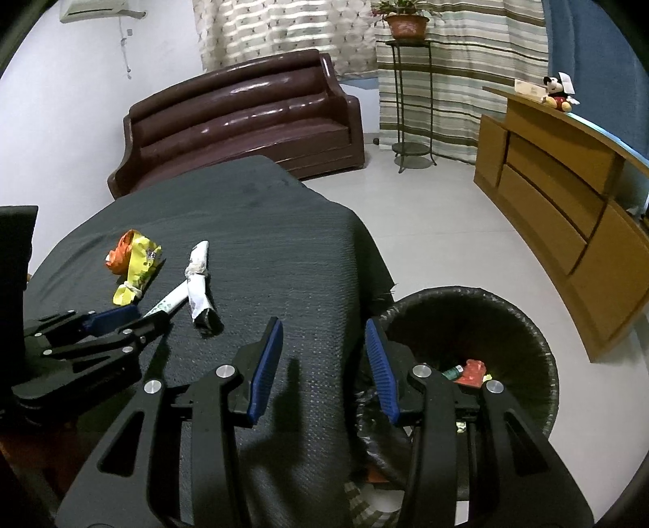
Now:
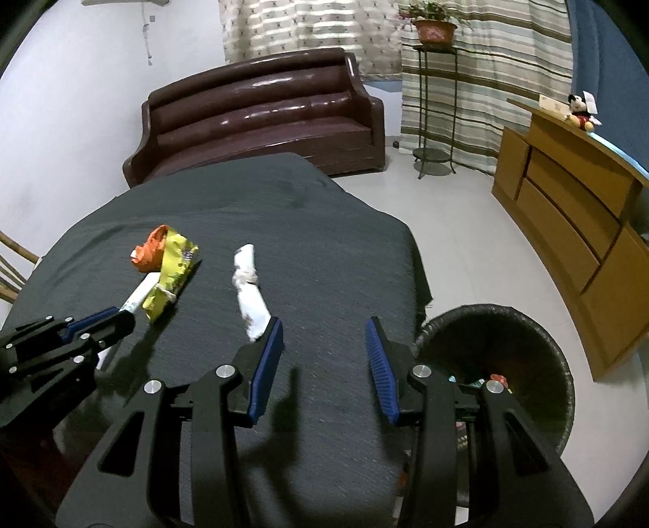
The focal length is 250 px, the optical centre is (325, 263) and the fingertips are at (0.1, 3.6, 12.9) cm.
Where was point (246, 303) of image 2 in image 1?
[193, 290]
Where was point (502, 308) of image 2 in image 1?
[469, 290]
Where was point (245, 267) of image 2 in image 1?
[197, 260]
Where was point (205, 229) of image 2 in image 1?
[171, 232]
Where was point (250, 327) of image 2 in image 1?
[193, 311]
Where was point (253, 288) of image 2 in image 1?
[200, 278]
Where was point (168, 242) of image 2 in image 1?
[134, 244]
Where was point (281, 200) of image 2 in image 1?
[244, 201]
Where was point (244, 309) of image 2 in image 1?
[190, 296]
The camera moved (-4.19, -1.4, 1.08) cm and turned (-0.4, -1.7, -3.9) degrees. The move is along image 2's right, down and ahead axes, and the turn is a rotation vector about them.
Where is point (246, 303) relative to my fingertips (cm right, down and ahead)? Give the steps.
Match in image 1: (193, 290)
Lens distortion: too large to triangulate
Depth ≈ 16.1 cm
Right of the camera ≈ -5.3 cm
Down from the camera ≈ 2.6 cm
Offset = (right, down, depth) - fingertips = (-5.3, 2.6, 16.1) - (0.1, 3.6, 12.9) = (-5.4, -1.0, 3.2) cm
Is that point where the fingertips would close? no
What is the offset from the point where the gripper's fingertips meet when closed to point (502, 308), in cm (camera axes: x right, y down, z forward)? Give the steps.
Match in image 1: (469, 290)
Lens distortion: too large to triangulate
Depth ≈ 25.7 cm
Right of the camera ≈ 22.7 cm
Down from the camera ≈ 5.8 cm
Offset = (right, down, depth) - fingertips = (22.7, 5.8, 25.7) - (0.1, 3.6, 12.9) = (22.6, 2.2, 12.8) cm
Is that point where the fingertips would close? no
